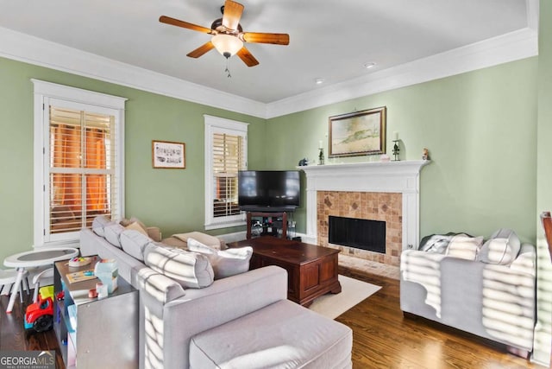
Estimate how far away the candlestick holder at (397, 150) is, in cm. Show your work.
Edges: (396, 139), (396, 160)
Real size ≈ 32.1 cm
Size in pixels = 160 - 139 = 21 px
Focal length ≈ 270 px
Depth = focal length * real size / size in pixels = 270 * 32.1 / 21 = 412.7 cm
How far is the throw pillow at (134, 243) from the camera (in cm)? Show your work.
Edges: (124, 229), (143, 261)
Real size ≈ 29.9 cm
Size in pixels = sqrt((143 - 124)^2 + (261 - 229)^2) = 37 px
Depth = focal length * real size / size in pixels = 270 * 29.9 / 37 = 218.2 cm
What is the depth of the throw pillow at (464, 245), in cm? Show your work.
Edges: (447, 245), (481, 245)
Real size ≈ 31.1 cm
Size in pixels = 481 - 447 = 34 px
Depth = focal length * real size / size in pixels = 270 * 31.1 / 34 = 247.0 cm
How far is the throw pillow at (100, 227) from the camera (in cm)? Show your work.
Edges: (107, 215), (97, 234)
Real size ≈ 25.2 cm
Size in pixels = sqrt((107 - 97)^2 + (234 - 215)^2) = 21 px
Depth = focal length * real size / size in pixels = 270 * 25.2 / 21 = 324.0 cm
